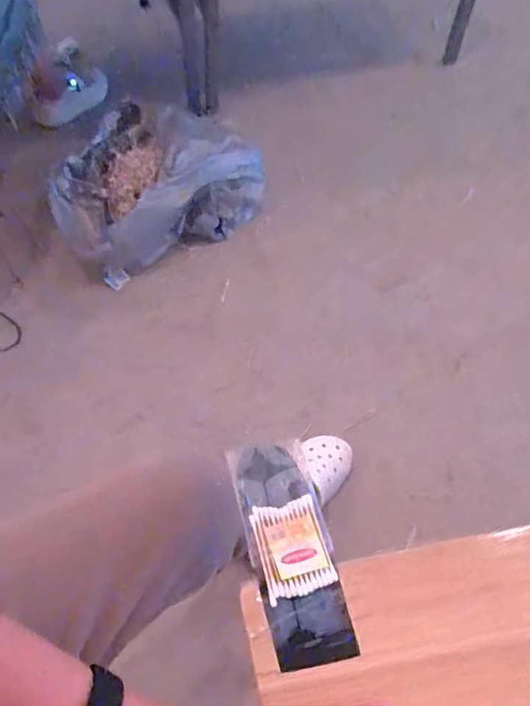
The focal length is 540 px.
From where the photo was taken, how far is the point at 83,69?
1458 mm

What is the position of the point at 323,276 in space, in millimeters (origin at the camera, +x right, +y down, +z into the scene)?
(132, -168, 1316)

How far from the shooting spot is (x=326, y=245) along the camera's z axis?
1381mm

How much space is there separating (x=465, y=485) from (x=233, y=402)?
0.458 metres

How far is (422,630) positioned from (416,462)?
64.3cm

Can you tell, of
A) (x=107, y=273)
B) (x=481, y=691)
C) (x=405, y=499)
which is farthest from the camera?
(x=107, y=273)

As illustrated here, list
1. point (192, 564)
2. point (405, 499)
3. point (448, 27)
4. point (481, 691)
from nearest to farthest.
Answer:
point (481, 691)
point (192, 564)
point (405, 499)
point (448, 27)

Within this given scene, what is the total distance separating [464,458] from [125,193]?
3.001ft

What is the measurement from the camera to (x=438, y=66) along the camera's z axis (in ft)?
5.805

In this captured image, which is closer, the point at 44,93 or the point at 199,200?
the point at 199,200

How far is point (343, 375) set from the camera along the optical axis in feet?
3.680

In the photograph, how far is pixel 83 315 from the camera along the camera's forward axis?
118.0cm

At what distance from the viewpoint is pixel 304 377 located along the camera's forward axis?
43.74 inches

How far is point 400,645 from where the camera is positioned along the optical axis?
1.239 ft

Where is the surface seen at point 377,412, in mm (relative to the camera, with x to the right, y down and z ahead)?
(214, 121, 1063)

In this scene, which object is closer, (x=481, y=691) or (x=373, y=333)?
(x=481, y=691)

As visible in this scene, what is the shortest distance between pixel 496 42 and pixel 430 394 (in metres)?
1.160

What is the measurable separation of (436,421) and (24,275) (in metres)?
0.929

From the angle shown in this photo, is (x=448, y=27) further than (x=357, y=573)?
Yes

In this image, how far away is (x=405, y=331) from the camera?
1.221 metres

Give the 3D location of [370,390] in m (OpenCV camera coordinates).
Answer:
(0.206, 0.082, 1.103)

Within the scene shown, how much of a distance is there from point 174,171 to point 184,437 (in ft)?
1.970

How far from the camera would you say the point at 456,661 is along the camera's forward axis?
37.4cm
